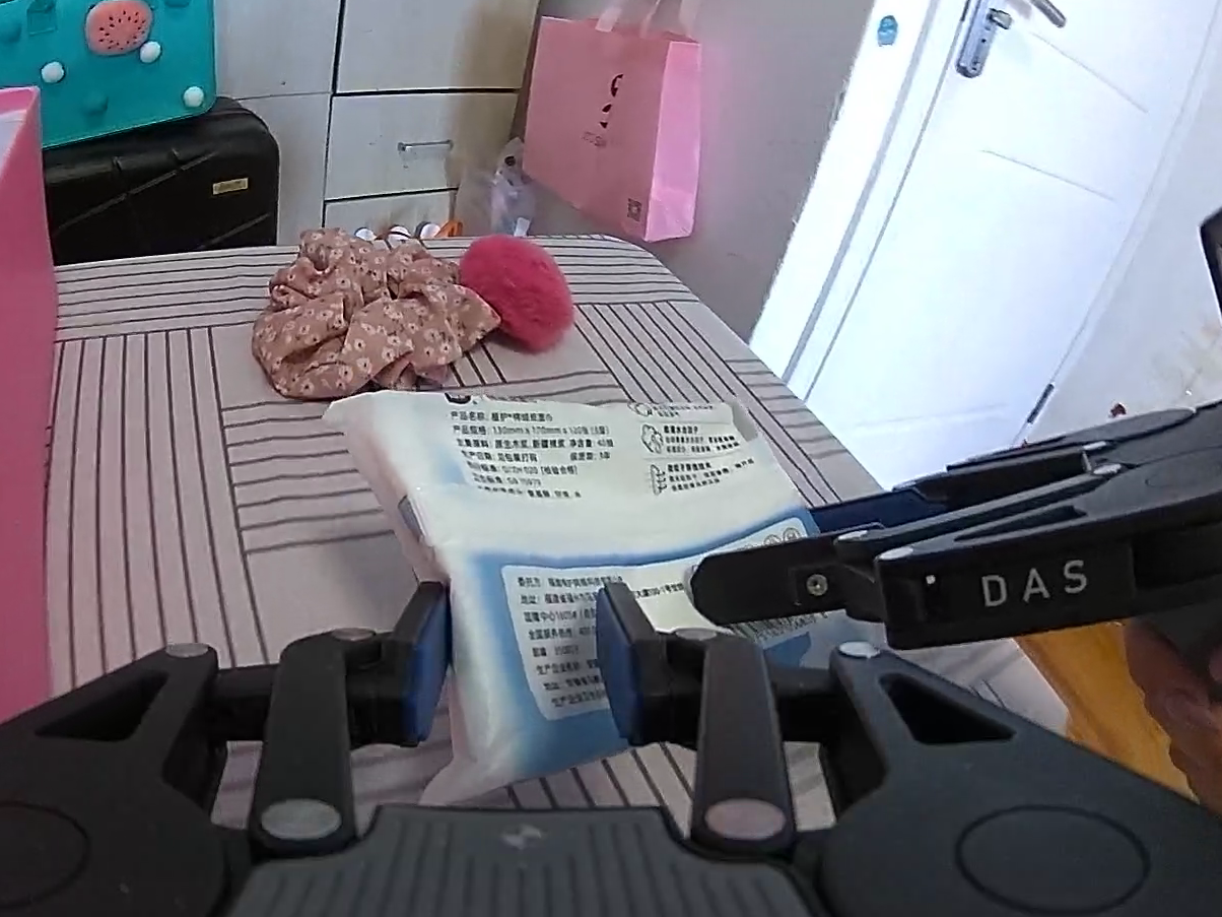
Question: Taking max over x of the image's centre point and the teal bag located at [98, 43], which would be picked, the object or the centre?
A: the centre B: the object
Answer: A

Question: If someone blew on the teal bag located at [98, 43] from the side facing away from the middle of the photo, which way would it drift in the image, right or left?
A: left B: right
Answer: B

